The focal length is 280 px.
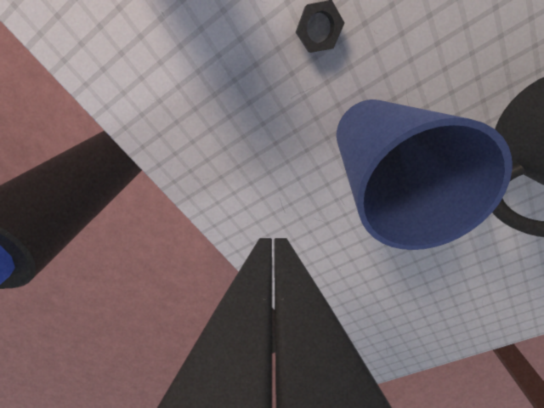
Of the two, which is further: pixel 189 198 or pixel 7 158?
pixel 7 158

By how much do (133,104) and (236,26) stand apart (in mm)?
94

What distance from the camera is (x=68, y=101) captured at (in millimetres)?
1067

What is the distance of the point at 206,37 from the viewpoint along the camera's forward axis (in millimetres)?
184

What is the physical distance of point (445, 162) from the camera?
16.2 cm

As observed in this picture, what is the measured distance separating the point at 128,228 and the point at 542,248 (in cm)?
147.6

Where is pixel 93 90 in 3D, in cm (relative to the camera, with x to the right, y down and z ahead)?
(-13.1, -8.3, 20.1)

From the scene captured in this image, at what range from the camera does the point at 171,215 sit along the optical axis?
1333 mm

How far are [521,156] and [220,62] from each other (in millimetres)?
223

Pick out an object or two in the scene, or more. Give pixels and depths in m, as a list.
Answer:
- nut [333, 22]: 0.170 m
- cup [421, 172]: 0.180 m

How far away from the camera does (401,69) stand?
0.636 ft

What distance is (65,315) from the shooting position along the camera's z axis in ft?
5.613

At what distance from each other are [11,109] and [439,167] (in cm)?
149.1

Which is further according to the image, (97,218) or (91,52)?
(97,218)

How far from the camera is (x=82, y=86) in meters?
0.200

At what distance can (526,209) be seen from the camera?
25.3cm

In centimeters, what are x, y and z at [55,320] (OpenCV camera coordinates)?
(-136.5, 73.7, 173.6)

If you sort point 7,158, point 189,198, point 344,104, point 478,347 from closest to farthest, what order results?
point 344,104
point 189,198
point 478,347
point 7,158
